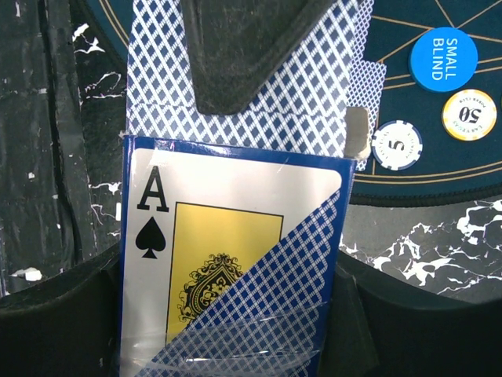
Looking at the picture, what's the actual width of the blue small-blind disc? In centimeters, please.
5 cm

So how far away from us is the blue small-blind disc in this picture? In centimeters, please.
26 cm

